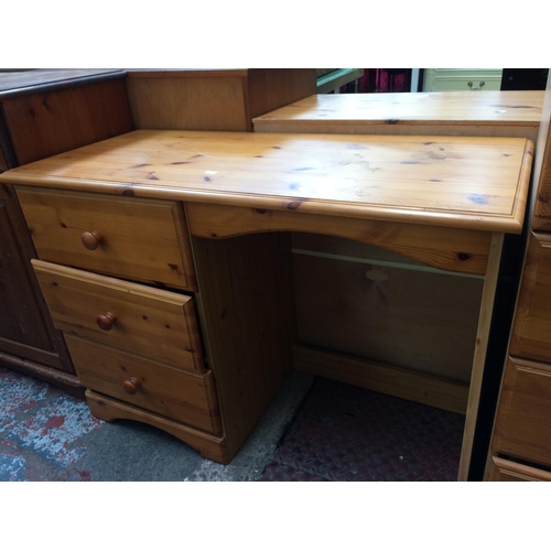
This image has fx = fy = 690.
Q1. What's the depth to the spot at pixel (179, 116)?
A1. It's 203.7 cm away.

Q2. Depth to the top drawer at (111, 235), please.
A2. 171.1 cm, roughly.

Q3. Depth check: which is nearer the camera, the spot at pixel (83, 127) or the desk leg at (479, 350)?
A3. It looks like the desk leg at (479, 350) is nearer.

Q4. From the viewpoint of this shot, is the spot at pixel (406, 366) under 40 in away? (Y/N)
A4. N.

